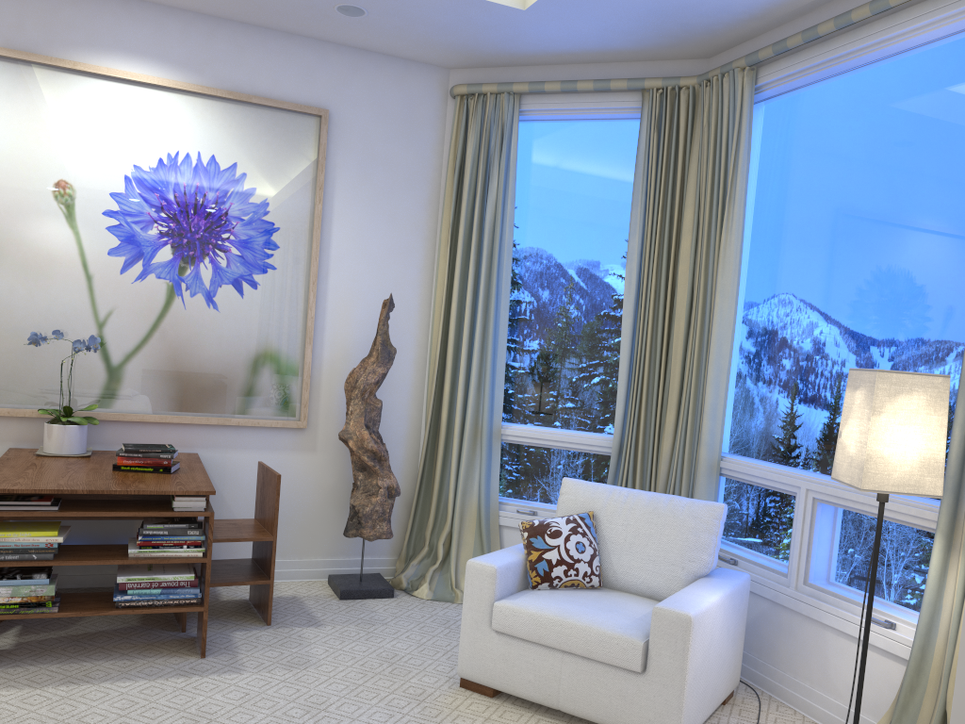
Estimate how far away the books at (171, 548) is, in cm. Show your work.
Endpoints: (128, 547), (205, 547)
Actual span: about 27.5 cm
Apparent span = 205 - 128 = 77 px
Focal length: about 830 px
Depth = focal length * actual span / apparent span = 830 * 27.5 / 77 = 296.4 cm
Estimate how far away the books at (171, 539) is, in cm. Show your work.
Endpoints: (137, 540), (205, 539)
Actual span: about 24.2 cm
Apparent span = sqrt((205 - 137)^2 + (540 - 539)^2) = 68 px
Depth = focal length * actual span / apparent span = 830 * 24.2 / 68 = 295.4 cm
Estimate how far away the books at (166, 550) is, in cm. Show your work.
Endpoints: (128, 547), (205, 547)
Actual span: about 27.5 cm
Apparent span = 205 - 128 = 77 px
Depth = focal length * actual span / apparent span = 830 * 27.5 / 77 = 296.4 cm
